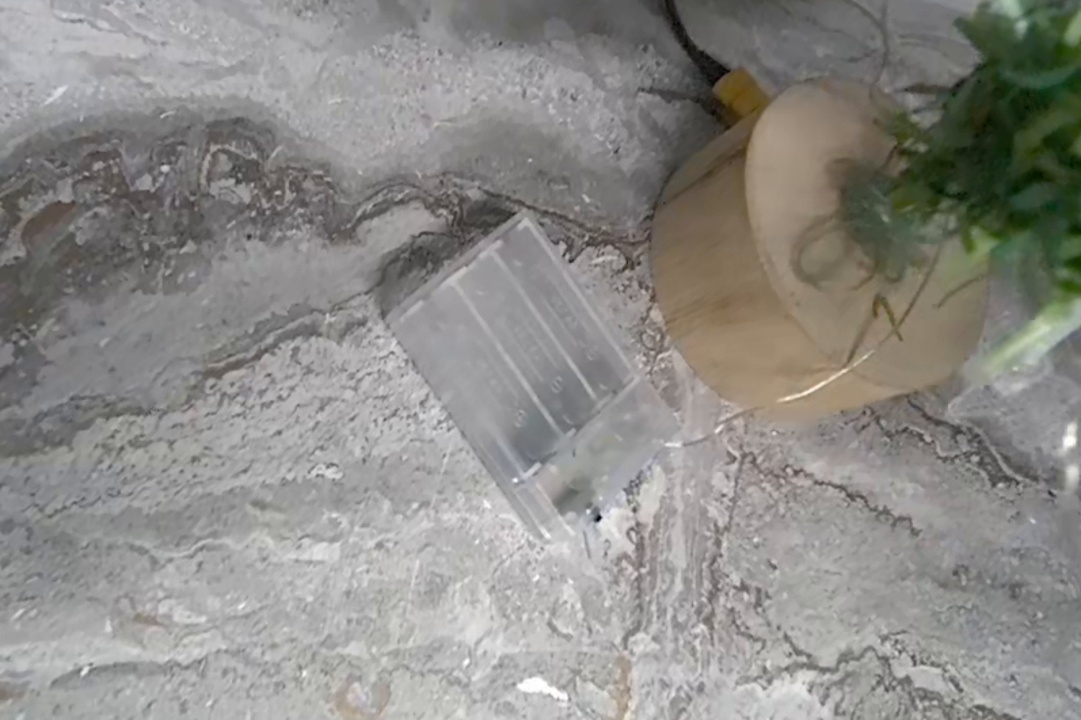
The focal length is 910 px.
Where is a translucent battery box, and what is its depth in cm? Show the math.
Location: (537, 383)
Edge pixels: (453, 262), (618, 496)
Apparent size = √((618 - 453)² + (496 - 262)²) = 286 px
True size ≈ 7.6 cm
Distance from the camera = focal length × true size / apparent size = 910 × 7.6 / 286 = 24.2 cm
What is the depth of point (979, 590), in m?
0.32
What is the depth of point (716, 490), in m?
0.29
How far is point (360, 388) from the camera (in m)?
0.25
